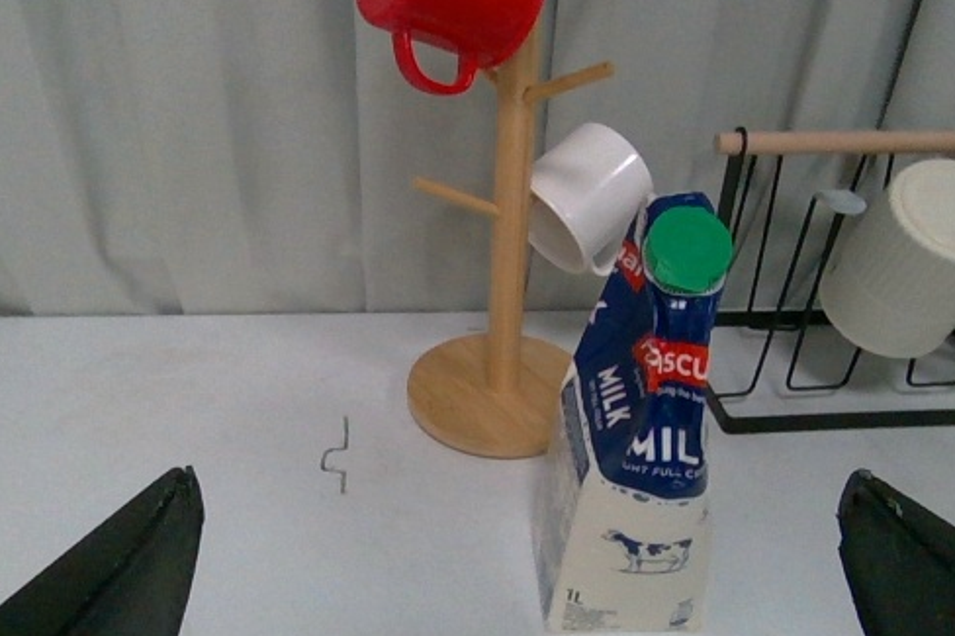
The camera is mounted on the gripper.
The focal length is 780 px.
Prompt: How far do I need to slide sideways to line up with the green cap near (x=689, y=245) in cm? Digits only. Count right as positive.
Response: 8

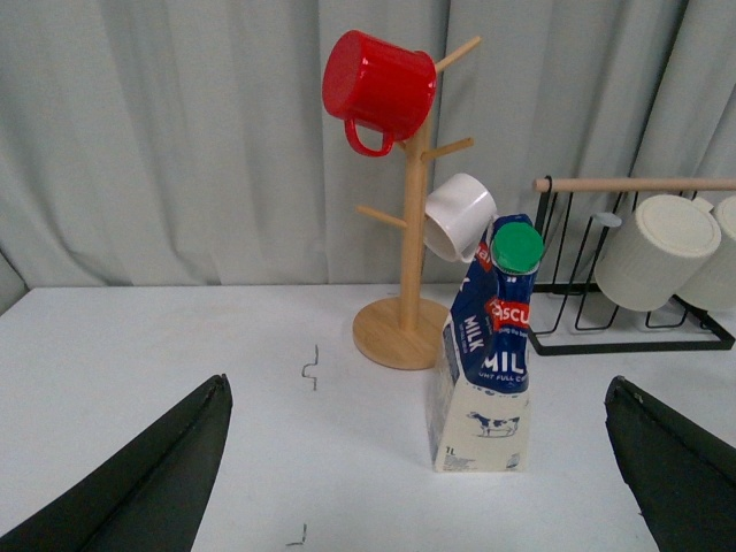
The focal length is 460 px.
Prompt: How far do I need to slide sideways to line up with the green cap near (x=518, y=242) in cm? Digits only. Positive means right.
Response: 8

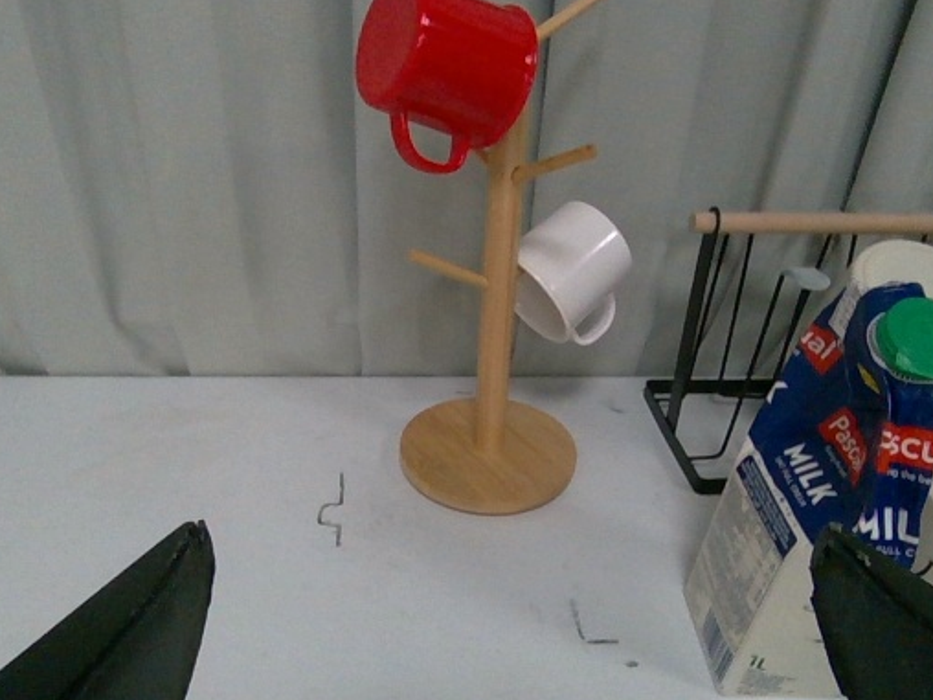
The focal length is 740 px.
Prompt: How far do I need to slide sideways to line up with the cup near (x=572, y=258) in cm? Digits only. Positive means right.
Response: 8

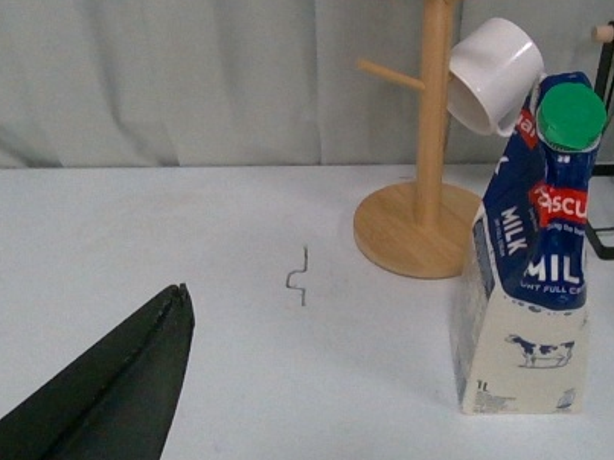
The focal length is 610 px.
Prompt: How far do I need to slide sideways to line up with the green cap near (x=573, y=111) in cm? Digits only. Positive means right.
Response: 8

